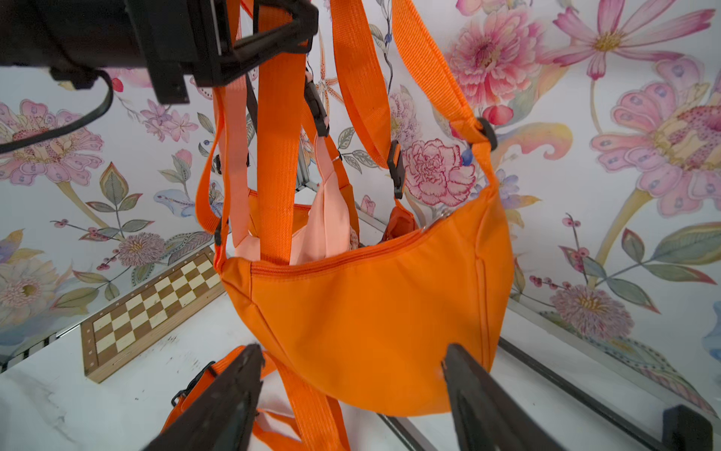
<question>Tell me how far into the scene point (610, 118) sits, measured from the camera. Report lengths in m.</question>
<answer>0.275 meters</answer>
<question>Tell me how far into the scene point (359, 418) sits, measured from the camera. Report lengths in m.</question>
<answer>0.338 meters</answer>
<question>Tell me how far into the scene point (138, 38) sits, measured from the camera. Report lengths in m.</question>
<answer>0.111 meters</answer>
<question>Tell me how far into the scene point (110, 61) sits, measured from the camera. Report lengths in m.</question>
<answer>0.118 meters</answer>
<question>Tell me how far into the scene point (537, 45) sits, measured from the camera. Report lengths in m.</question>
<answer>0.288 meters</answer>
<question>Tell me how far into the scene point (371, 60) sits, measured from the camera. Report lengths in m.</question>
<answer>0.248 meters</answer>
